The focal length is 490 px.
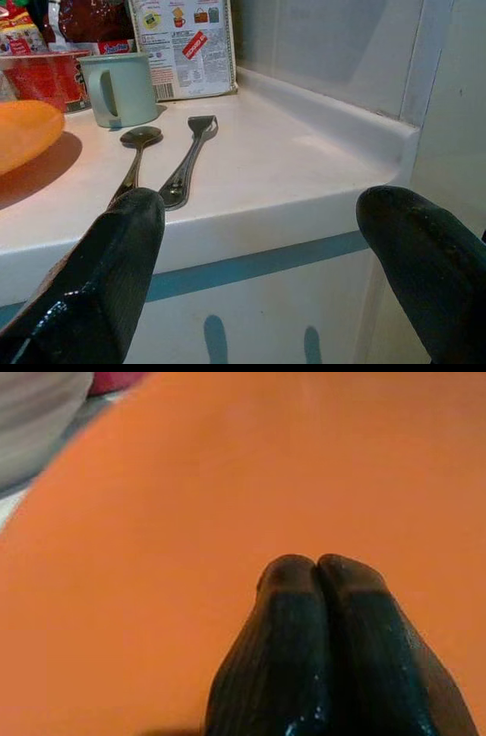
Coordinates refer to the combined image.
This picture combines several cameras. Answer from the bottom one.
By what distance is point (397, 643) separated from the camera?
6.4 centimetres

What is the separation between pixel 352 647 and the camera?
6.5 centimetres

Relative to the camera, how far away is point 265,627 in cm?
6.8

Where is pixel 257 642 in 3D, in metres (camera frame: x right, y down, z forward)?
(0.002, 0.012, 0.067)

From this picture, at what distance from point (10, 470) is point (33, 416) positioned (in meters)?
0.033

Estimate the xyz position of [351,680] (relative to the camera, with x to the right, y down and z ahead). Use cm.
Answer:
(1.4, 1.6, 6.2)

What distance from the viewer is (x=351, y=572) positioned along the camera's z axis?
0.267 ft

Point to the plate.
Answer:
[371,464]

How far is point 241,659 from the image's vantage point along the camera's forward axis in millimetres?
66

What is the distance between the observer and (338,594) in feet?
0.249

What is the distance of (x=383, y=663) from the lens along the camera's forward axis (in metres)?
0.062

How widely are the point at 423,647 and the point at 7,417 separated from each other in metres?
0.207

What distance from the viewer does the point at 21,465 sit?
0.243 m
